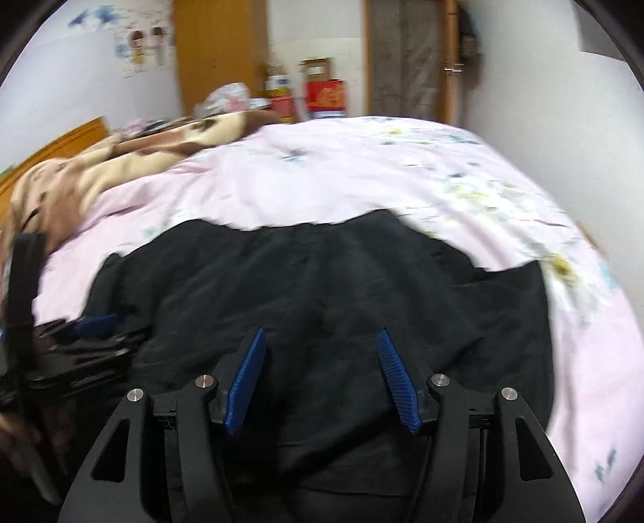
Prompt: The spot at (405, 82) or the spot at (271, 211), farther from camera? Tell me briefly.
Response: The spot at (405, 82) sits farther back.

Prompt: Which one is more in the foreground, the spot at (509, 201) or the spot at (169, 111)? Tell me briefly.
Response: The spot at (509, 201) is in front.

Prompt: Which is closest to the camera between the spot at (201, 217) and the spot at (297, 374)? Tell me briefly.
Response: That would be the spot at (297, 374).

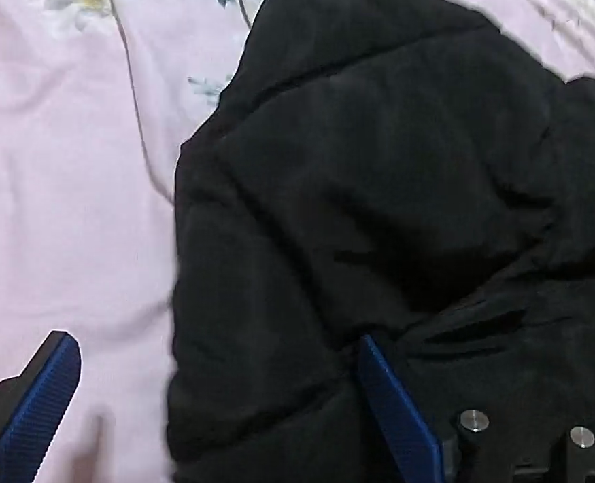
Prompt: The spot at (234, 473) or the spot at (22, 71), farther from camera? Tell me briefly.
Response: The spot at (22, 71) sits farther back.

Prompt: Which one is more in the foreground, the spot at (274, 340) or the spot at (146, 413)? Tell me briefly.
Response: The spot at (274, 340) is in front.

Prompt: Which is closest to the camera between the spot at (131, 376) and the spot at (253, 447)? Tell me briefly.
Response: That would be the spot at (253, 447).

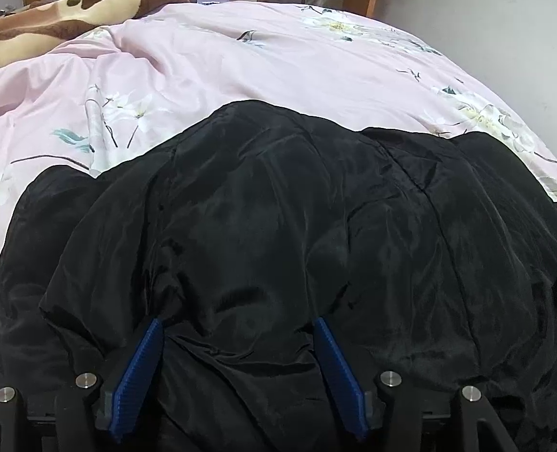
Prompt: The spot at (343, 144) or the spot at (301, 179), farther from camera? Tell me briefly.
Response: The spot at (343, 144) sits farther back.

Prompt: Which one is more in the foreground, the spot at (213, 129) or the spot at (8, 134)? Tell me briefly.
Response: The spot at (213, 129) is in front.

Prompt: Which is closest to the camera between the spot at (11, 147) and the spot at (95, 45)? Tell me briefly.
Response: That would be the spot at (11, 147).

